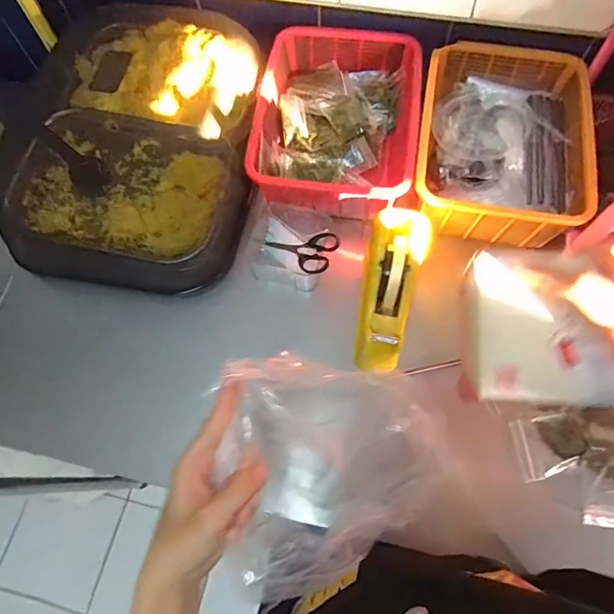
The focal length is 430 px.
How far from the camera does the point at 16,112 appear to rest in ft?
2.486

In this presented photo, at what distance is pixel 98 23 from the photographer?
2.352 feet

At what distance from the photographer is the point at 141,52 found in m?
0.645

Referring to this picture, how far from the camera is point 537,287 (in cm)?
29.8

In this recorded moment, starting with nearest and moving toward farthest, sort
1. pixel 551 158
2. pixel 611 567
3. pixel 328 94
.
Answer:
pixel 611 567 → pixel 551 158 → pixel 328 94

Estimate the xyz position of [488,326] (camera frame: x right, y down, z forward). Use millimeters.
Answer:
(128, 14, 303)

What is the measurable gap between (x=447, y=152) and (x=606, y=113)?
0.766ft

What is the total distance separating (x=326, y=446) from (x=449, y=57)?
611 millimetres

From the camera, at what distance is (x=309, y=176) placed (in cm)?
66.2

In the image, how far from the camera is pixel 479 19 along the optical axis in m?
0.617

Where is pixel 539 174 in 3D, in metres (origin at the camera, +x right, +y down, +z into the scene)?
(0.319, -0.182, 0.588)

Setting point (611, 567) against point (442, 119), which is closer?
point (611, 567)

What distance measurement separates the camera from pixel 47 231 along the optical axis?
0.609 m

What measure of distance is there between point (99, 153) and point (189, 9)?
0.949ft

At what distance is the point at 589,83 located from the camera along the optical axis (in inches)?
24.29

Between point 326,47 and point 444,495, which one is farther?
point 326,47

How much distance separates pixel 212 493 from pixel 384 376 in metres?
0.218

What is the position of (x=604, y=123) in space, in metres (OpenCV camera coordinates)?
(0.423, -0.260, 0.608)

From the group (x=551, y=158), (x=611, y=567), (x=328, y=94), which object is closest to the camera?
(x=611, y=567)

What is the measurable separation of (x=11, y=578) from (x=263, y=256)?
1.323 metres

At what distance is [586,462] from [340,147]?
544 millimetres

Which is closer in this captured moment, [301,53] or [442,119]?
[442,119]

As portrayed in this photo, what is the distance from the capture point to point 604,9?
22.45 inches
